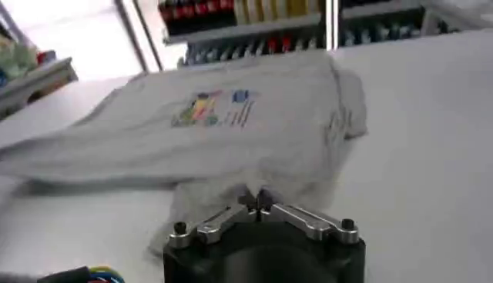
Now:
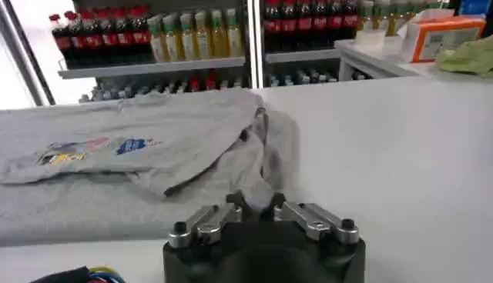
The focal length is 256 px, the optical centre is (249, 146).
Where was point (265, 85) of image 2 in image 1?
[340, 44]
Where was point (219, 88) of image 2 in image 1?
[294, 47]
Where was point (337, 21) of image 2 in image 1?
out of view
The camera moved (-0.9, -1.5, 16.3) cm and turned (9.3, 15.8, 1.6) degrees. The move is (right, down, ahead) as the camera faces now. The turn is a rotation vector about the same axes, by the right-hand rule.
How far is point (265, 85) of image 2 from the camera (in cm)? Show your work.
In image 1: (340, 44)
Lens distortion: small
Corrected for the turn = (340, 44) rotated by (-9.3, -15.8, -1.6) degrees = (261, 93)
Shift in y = 93 − 85 = 8 px, too small to triangulate
Depth by eye ≈ 120.3 cm
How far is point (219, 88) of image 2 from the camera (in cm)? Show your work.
In image 1: (294, 47)
Lens distortion: small
Corrected for the turn = (294, 47) rotated by (-9.3, -15.8, -1.6) degrees = (220, 93)
Shift in y = 93 − 88 = 5 px, too small to triangulate
Depth by eye ≈ 132.5 cm
